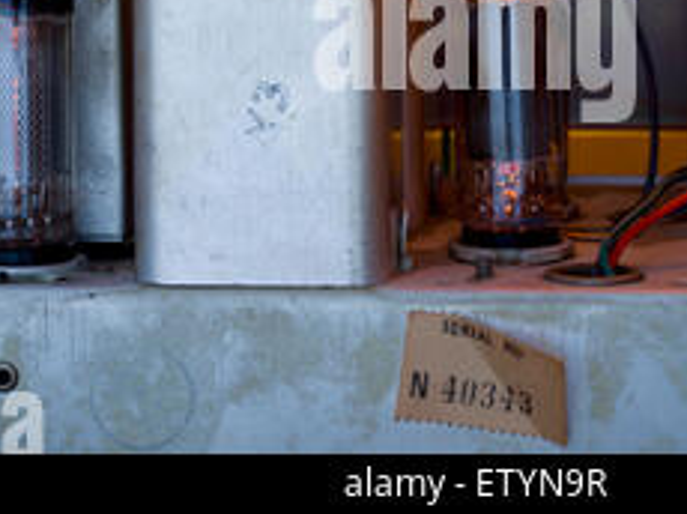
What's the span of the serial number label near (479, 381) along its longest direction?
[A] 1.1 cm
[B] 5.2 cm
[C] 1.8 cm
[D] 3.1 cm
D
